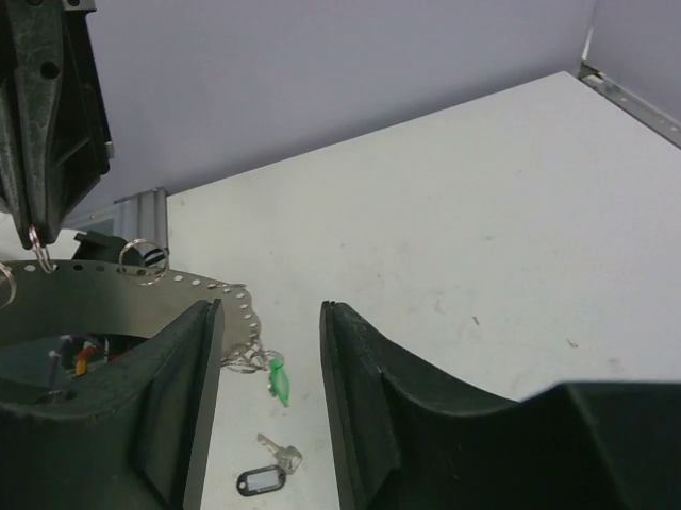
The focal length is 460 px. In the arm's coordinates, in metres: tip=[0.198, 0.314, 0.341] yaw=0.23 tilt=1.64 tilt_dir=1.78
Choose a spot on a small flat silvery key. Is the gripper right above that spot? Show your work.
Small flat silvery key: at (284, 454)
Where the gripper would land: below the picture
Error right in the picture ≈ -0.066 m
Error up in the picture ≈ 0.082 m
Picture right, in the arm's axes = (cos(yaw), sin(yaw)) = (cos(0.23), sin(0.23)) = (0.974, 0.228)
Picture up, in the arm's axes = (-sin(yaw), cos(yaw)) = (-0.228, 0.974)
Move = error right × picture right + error up × picture up = -0.066 × (0.974, 0.228) + 0.082 × (-0.228, 0.974) = (-0.083, 0.065) m
Goal = tip + move = (0.198, 0.314) + (-0.083, 0.065) = (0.115, 0.379) m
Distance to move = √((-0.083)² + 0.065²) = 0.105 m
Lined up (within 0.02 m)? 0.105 ≥ 0.02, so no
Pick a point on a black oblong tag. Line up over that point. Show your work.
Black oblong tag: at (260, 482)
Where the gripper would land: below the picture
Error right in the picture ≈ -0.089 m
Error up in the picture ≈ 0.057 m
Picture right, in the arm's axes = (cos(yaw), sin(yaw)) = (cos(0.23), sin(0.23)) = (0.974, 0.228)
Picture up, in the arm's axes = (-sin(yaw), cos(yaw)) = (-0.228, 0.974)
Move = error right × picture right + error up × picture up = -0.089 × (0.974, 0.228) + 0.057 × (-0.228, 0.974) = (-0.100, 0.035) m
Goal = tip + move = (0.198, 0.314) + (-0.100, 0.035) = (0.098, 0.349) m
Distance to move = √((-0.100)² + 0.035²) = 0.106 m
Lined up before the move (within 0.02 m)? 0.106 ≥ 0.02, so no
